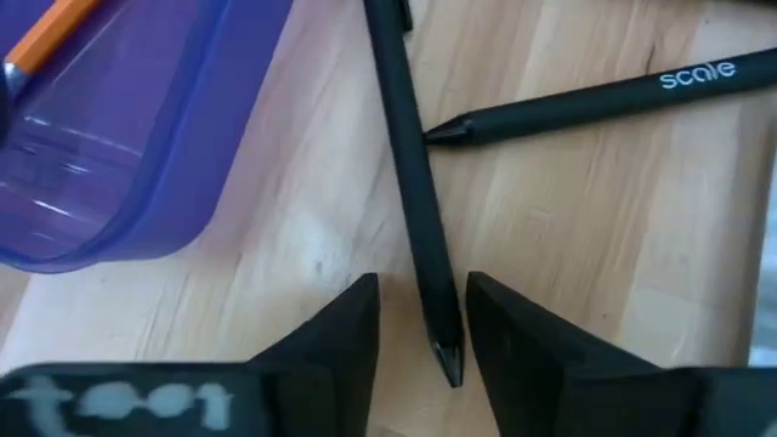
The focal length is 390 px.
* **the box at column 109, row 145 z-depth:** 125 millimetres.
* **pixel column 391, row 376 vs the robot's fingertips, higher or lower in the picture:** Lower.
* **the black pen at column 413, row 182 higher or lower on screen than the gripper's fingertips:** Higher.
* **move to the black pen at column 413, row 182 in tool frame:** Left: 4 millimetres, then up: 28 millimetres, then forward: 11 millimetres.
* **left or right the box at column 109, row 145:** Left.
